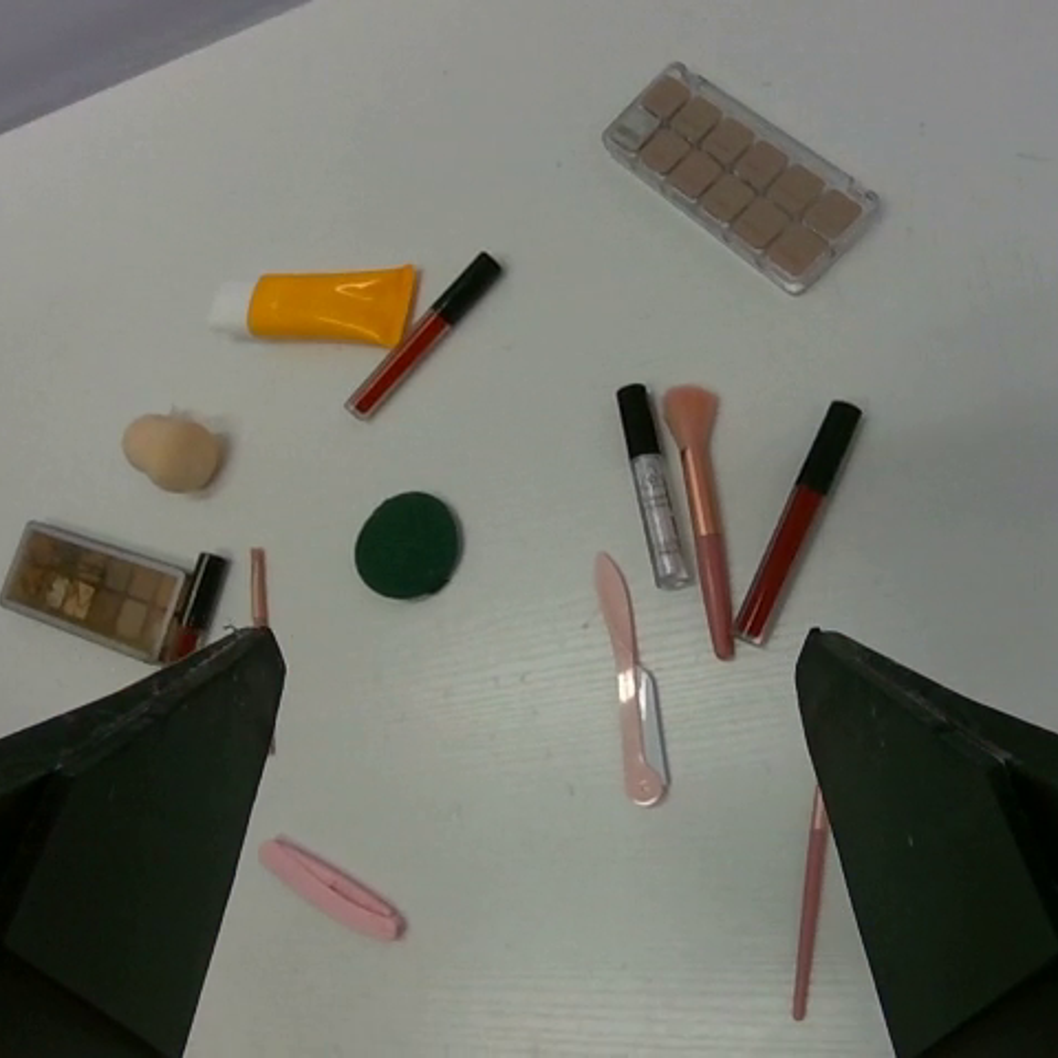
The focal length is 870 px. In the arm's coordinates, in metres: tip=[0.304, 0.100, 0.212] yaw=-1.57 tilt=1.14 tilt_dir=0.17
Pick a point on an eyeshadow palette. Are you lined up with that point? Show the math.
Eyeshadow palette: pixel (739, 175)
Where the gripper would land if lowered straight down: (732, 705)
Gap right in the picture ≈ 0.019 m
Gap up in the picture ≈ 0.231 m
Picture right, in the arm's axes = (cos(yaw), sin(yaw)) = (cos(-1.57), sin(-1.57)) = (0.001, -1.000)
Picture up, in the arm's axes = (-sin(yaw), cos(yaw)) = (1.000, 0.001)
Move = gap right * picture right + gap up * picture up = 0.019 * (0.001, -1.000) + 0.231 * (1.000, 0.001) = (0.231, -0.019) m
Goal = tip + move = (0.304, 0.100) + (0.231, -0.019) = (0.535, 0.081) m
Distance to move = sqrt(0.231^2 + (-0.019)^2) = 0.232 m
Lined up (within 0.02 m)? 0.232 >= 0.02, so no
